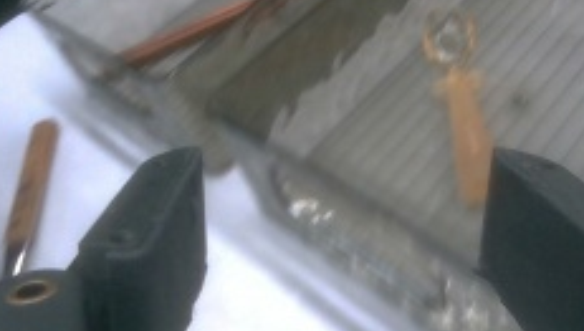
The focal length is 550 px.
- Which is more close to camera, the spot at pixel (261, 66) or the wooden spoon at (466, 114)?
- The spot at pixel (261, 66).
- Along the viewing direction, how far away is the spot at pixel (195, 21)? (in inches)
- 15.4 in.
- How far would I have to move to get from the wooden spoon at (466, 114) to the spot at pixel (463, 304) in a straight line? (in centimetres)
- 12.7 cm.
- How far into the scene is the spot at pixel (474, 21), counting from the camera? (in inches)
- 13.1 in.
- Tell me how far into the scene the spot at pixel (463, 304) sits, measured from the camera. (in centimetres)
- 18.3 cm.
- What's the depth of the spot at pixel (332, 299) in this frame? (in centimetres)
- 24.6 cm.
